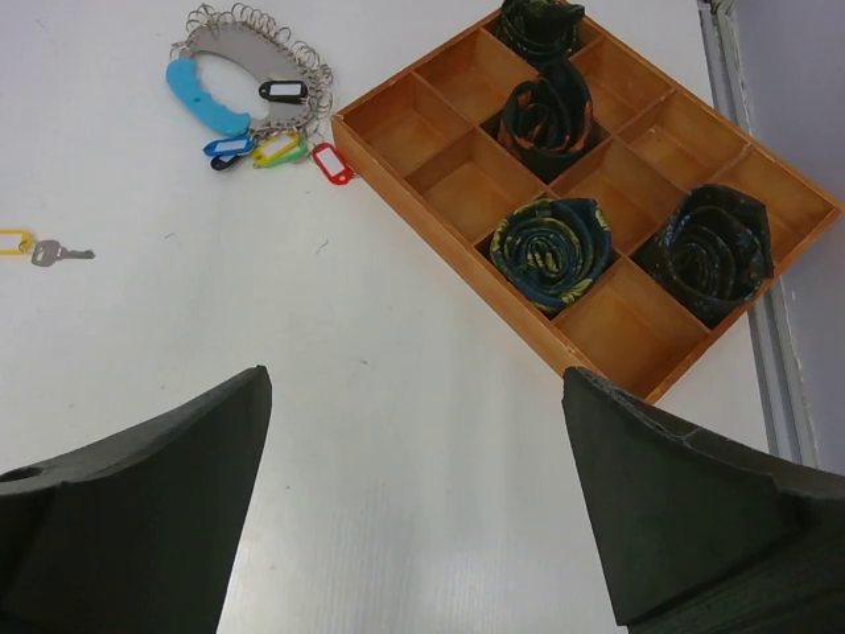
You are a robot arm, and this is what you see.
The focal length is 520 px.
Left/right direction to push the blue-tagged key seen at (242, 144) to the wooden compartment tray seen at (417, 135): right.
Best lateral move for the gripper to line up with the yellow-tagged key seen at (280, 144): left.
